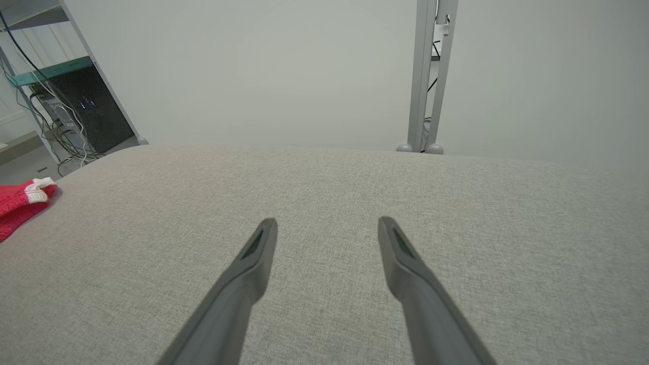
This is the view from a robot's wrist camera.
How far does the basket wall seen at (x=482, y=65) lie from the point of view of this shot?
not in view

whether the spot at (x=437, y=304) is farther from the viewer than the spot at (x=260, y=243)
no

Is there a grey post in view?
yes

